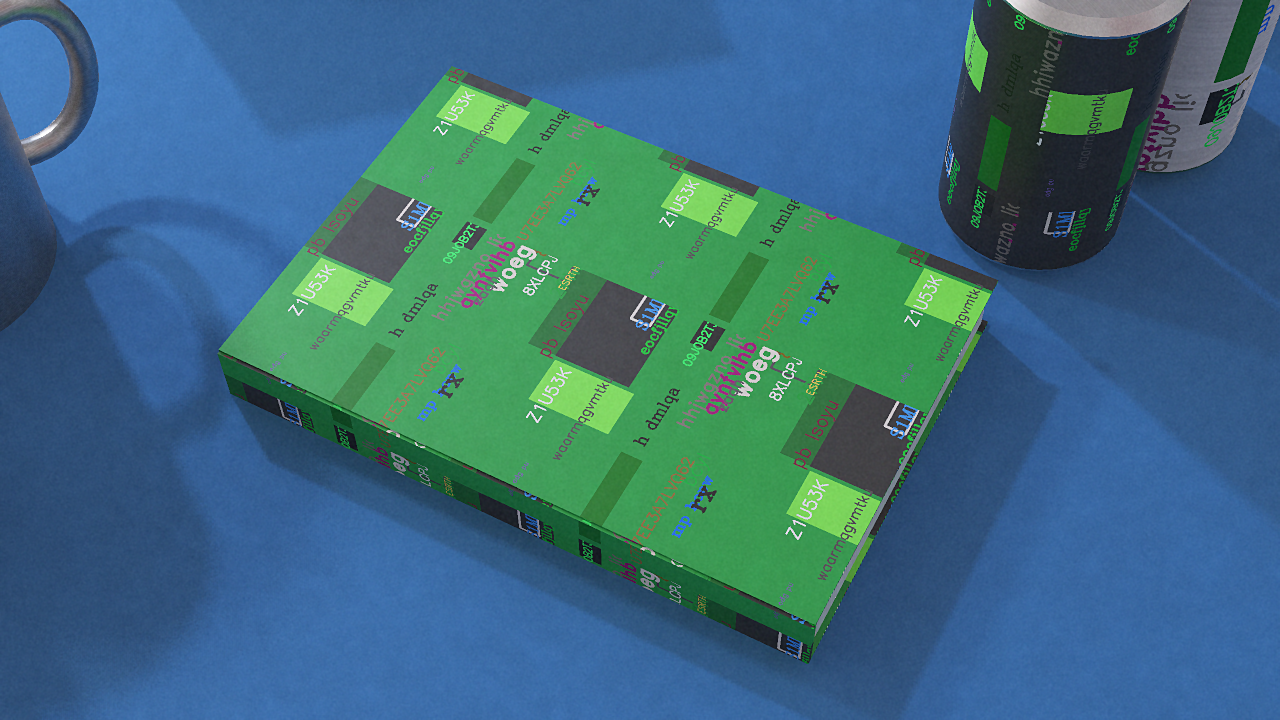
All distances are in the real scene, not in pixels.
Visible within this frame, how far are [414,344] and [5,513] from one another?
0.143 m

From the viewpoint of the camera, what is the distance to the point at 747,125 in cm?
69.5

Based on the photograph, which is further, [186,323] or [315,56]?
[315,56]

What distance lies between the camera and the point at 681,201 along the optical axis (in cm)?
64.1

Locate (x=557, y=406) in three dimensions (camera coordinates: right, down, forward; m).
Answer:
(-0.027, 0.015, 0.591)

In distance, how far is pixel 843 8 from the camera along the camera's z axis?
73.2cm

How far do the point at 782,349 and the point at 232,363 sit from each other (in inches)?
7.14

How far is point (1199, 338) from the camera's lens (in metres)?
0.635

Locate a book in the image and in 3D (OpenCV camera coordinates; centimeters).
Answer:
(618,354), at (-0.7, -0.2, 60.2)

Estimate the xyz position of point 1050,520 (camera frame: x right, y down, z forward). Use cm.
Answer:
(13.3, 5.2, 59.3)

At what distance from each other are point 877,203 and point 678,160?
0.077 m

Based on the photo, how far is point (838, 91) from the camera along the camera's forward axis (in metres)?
0.705

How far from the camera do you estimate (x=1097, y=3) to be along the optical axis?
0.558 metres

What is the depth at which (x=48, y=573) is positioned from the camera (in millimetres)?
583

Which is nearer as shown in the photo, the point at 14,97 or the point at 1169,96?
the point at 1169,96

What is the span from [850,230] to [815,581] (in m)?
0.139

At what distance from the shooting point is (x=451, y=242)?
0.631 metres

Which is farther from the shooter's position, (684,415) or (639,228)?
(639,228)
